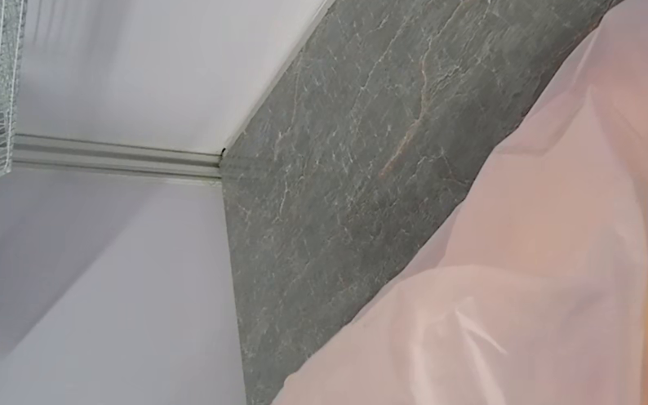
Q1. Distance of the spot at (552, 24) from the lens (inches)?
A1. About 12.9 inches

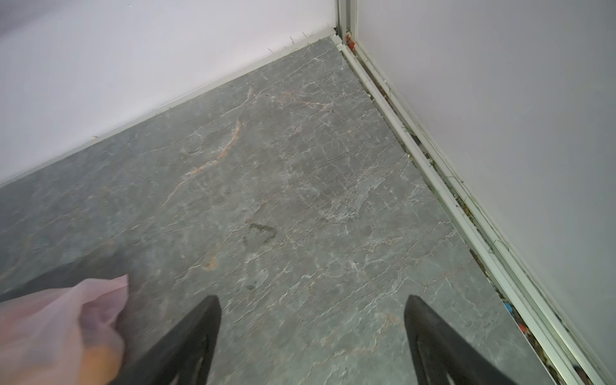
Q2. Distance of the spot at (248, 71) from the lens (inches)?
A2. About 16.4 inches

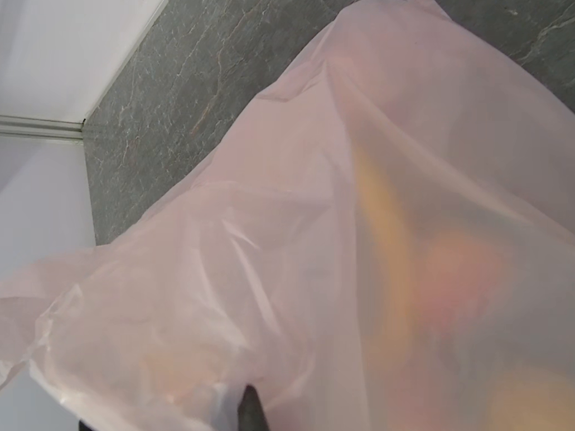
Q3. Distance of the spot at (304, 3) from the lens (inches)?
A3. About 13.5 inches

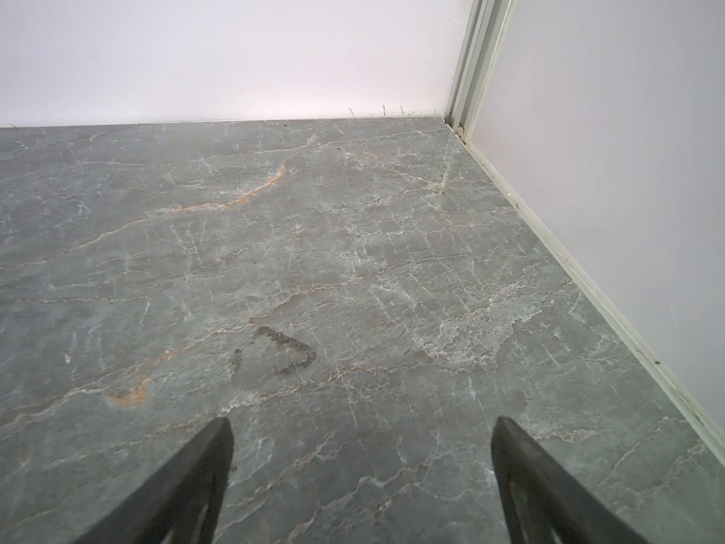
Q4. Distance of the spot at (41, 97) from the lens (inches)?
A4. About 12.4 inches

